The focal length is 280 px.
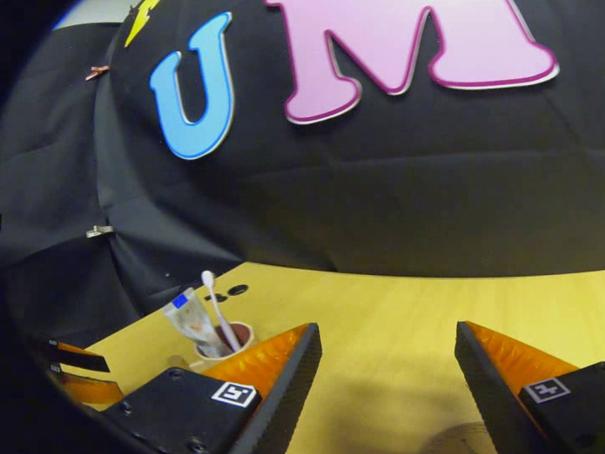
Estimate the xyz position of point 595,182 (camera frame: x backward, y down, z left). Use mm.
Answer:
(-175, -58, -344)

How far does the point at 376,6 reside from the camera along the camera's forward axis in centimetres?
22.1

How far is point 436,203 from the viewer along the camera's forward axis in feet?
1.066

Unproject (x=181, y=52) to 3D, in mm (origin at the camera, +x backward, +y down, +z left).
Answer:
(-436, -413, 308)

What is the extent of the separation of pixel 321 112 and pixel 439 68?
169 mm

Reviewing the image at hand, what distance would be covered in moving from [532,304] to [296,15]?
57.5 centimetres

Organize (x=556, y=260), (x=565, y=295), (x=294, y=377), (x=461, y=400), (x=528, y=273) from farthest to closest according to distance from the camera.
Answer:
(x=528, y=273)
(x=556, y=260)
(x=565, y=295)
(x=461, y=400)
(x=294, y=377)

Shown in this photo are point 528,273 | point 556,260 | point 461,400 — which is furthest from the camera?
point 528,273

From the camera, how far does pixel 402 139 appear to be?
0.997 feet

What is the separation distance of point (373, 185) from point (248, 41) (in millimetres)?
349

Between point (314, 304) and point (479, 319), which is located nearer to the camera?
point (479, 319)

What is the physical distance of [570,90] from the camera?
0.148 m

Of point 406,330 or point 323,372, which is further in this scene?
point 406,330

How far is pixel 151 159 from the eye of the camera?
66.6 cm

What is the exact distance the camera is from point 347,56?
28.0 centimetres

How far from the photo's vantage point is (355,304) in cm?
40.6

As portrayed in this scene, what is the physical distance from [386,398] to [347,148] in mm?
352

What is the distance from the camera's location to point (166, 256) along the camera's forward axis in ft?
2.670

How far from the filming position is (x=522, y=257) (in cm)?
28.7

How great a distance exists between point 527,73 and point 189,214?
0.790 meters

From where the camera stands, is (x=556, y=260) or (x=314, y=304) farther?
(x=314, y=304)

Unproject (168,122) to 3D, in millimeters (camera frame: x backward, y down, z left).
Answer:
(-546, -264, 340)

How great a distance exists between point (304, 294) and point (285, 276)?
0.104m
